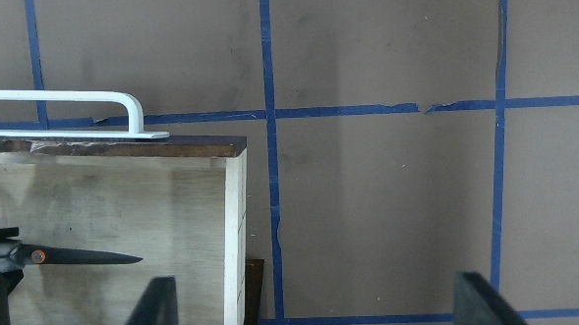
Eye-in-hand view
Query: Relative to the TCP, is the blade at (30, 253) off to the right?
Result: No
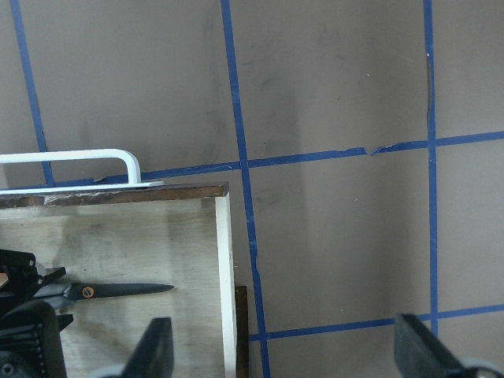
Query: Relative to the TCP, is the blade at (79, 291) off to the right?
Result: No
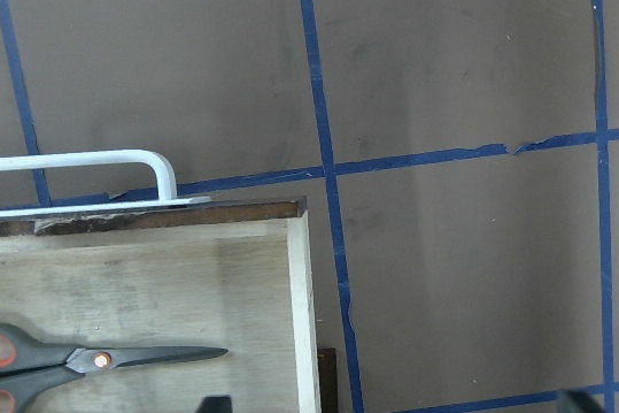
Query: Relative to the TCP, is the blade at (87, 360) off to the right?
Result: No
